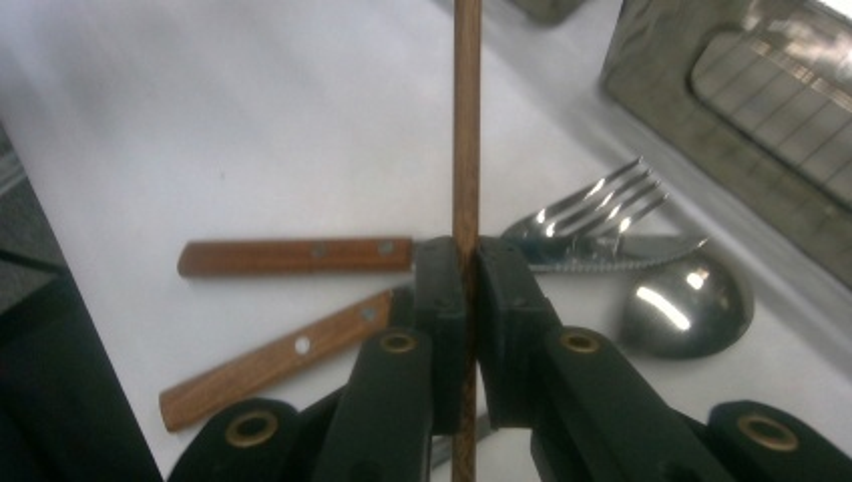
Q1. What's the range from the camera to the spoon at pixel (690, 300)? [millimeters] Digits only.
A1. 153

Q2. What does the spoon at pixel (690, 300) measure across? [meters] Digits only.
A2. 0.032

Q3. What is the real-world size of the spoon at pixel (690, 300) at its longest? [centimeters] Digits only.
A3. 4.8

